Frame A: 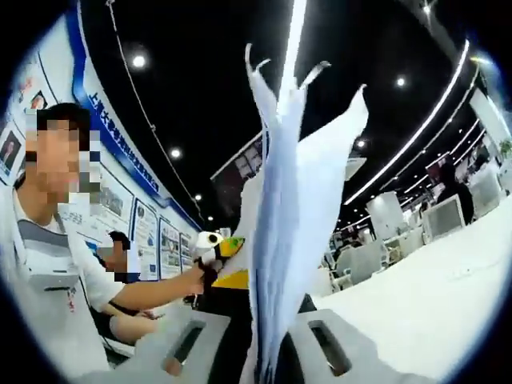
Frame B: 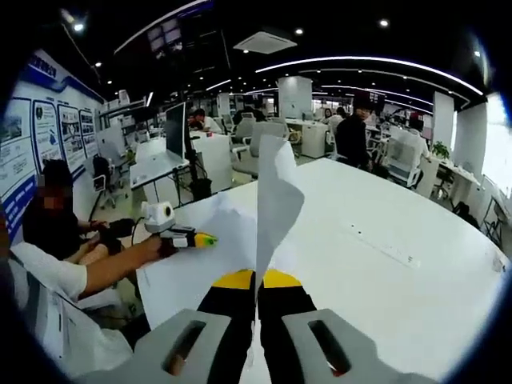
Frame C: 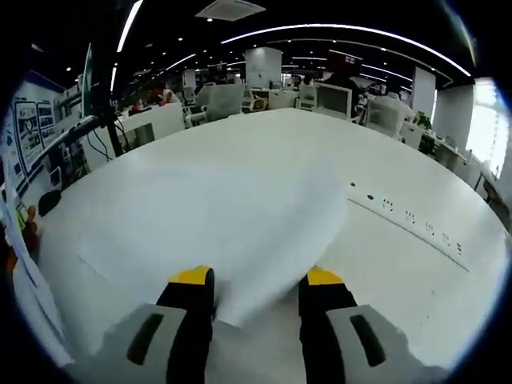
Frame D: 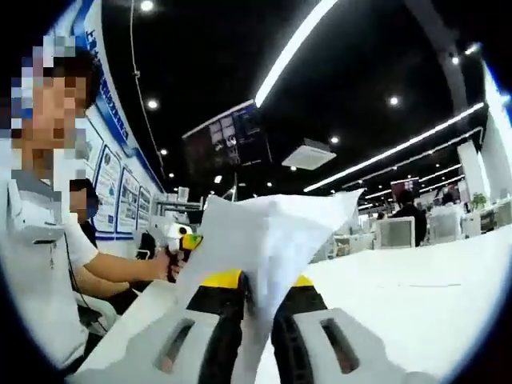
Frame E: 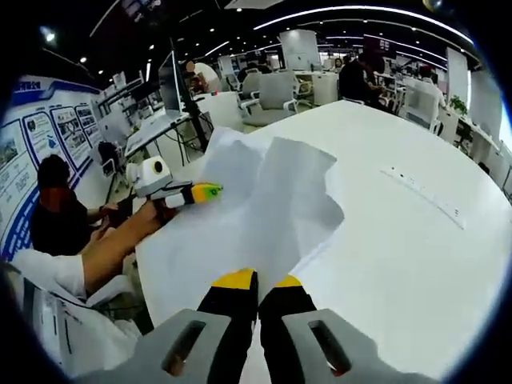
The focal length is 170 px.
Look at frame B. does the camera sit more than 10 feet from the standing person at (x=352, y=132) no
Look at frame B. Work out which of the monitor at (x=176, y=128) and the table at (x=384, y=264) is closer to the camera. the table
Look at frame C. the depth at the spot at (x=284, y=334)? 0.3 feet
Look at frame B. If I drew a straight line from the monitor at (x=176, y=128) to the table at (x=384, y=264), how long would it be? 2.9 feet
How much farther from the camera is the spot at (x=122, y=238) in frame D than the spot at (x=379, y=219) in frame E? 6.1 feet
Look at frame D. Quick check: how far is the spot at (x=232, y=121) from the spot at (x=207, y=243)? 2.6 feet
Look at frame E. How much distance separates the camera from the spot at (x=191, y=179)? 1.5 feet
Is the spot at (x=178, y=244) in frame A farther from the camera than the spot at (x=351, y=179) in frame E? yes
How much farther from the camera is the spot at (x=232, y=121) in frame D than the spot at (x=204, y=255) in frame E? 2.0 feet
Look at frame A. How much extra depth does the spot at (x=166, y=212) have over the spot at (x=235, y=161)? 6.1 feet
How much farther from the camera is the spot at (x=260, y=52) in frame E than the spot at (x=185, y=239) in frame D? 10.5 feet
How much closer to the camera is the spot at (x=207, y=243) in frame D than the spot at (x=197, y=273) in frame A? 0.2 feet
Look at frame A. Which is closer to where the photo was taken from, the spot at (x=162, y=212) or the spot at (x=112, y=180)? the spot at (x=112, y=180)
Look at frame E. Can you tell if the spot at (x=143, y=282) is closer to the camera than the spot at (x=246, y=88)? yes
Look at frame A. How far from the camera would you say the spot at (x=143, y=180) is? 6.8 feet
